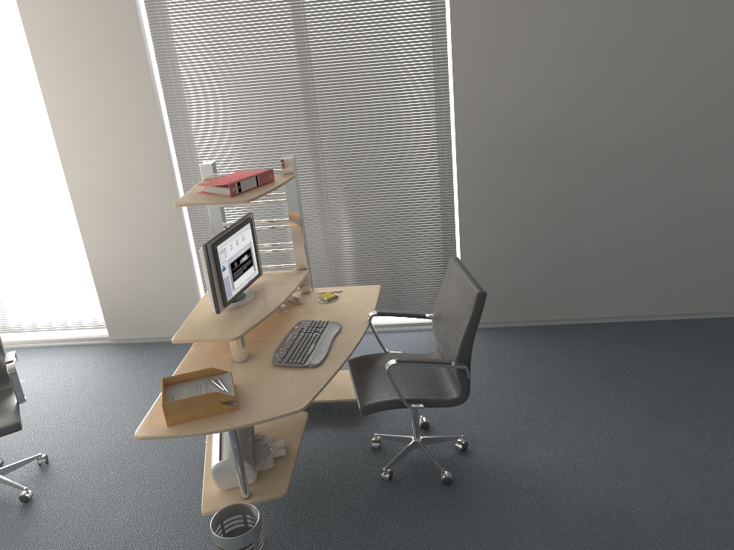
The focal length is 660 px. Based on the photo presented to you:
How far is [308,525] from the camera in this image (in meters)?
3.23

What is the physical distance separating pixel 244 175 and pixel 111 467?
185 cm

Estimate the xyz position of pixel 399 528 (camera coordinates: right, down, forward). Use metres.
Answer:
(0.15, 1.21, 3.15)

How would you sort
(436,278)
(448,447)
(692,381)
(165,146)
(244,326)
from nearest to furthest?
(244,326) < (448,447) < (692,381) < (165,146) < (436,278)

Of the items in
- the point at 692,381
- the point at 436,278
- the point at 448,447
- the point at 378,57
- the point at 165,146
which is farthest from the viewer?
the point at 436,278

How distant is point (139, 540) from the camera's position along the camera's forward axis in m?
3.24

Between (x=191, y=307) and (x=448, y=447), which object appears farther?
(x=191, y=307)

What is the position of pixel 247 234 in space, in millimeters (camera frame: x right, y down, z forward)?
(-654, -219, 3590)

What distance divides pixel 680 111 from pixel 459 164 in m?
1.44

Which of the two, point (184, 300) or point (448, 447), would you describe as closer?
point (448, 447)

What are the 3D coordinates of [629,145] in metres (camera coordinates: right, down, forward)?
(1.73, -0.86, 4.34)

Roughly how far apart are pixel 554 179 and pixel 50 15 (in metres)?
3.51

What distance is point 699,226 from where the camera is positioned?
14.8 ft

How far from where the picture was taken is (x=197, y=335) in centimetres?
326

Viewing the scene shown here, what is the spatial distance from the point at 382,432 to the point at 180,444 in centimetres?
122

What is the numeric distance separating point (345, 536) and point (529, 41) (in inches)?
122

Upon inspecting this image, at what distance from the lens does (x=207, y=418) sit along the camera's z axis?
113 inches

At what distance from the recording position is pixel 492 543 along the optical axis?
3.01m

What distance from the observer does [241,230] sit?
3534mm

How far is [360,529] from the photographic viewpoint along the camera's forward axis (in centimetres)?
317

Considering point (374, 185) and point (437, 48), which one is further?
point (374, 185)

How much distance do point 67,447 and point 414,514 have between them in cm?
220

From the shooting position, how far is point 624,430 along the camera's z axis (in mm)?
3663
